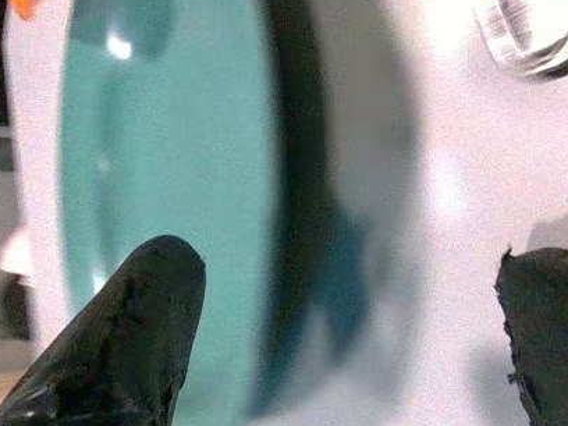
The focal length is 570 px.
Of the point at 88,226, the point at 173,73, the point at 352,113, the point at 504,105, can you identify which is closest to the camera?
the point at 504,105

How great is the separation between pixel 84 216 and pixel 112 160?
0.035m

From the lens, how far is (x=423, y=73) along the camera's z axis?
12.1 cm

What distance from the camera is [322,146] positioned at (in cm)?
14.9

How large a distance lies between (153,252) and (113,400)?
3.1 centimetres

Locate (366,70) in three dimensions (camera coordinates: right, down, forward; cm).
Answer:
(2.0, -3.5, 13.5)

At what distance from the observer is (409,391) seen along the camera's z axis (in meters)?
0.129

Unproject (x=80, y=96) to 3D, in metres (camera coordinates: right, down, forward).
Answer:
(-0.099, -0.057, 0.276)

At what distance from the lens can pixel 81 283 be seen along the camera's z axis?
287 mm

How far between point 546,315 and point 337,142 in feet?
0.242

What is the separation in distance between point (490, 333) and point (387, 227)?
3.5 cm

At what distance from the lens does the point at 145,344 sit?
77 mm

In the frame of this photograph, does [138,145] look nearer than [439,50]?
No

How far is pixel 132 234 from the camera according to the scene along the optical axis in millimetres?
264

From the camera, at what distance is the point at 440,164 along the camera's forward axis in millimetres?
119

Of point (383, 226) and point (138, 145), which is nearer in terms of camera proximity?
point (383, 226)

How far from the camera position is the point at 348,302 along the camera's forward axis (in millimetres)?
145

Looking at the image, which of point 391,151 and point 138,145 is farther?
point 138,145

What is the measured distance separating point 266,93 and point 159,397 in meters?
0.072

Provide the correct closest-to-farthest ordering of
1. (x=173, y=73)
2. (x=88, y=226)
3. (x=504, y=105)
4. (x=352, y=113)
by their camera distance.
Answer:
(x=504, y=105), (x=352, y=113), (x=173, y=73), (x=88, y=226)

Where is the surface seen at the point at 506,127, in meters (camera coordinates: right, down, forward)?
(0.042, -0.016, 0.105)

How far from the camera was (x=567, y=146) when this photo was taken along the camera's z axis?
9.4 centimetres

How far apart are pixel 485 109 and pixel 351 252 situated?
0.051m
